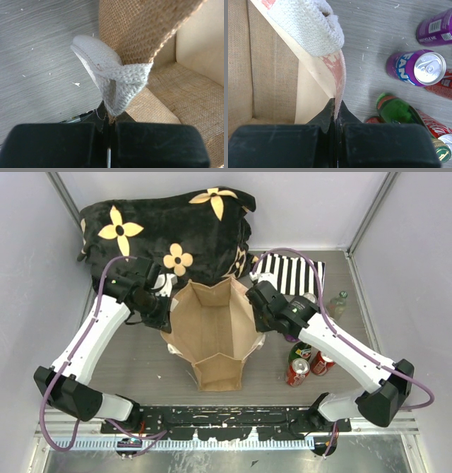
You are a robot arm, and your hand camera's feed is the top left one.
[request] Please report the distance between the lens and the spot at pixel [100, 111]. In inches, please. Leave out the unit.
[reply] 4.0
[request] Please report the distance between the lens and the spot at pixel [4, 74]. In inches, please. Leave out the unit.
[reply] 11.8
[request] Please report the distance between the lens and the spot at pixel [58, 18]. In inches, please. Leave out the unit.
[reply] 10.6
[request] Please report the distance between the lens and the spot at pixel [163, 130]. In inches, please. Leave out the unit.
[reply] 1.3
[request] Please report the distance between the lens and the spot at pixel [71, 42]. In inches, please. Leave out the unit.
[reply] 11.7
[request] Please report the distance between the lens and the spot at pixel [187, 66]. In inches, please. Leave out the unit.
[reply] 13.3
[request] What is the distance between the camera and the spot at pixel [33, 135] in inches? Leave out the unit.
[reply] 1.3
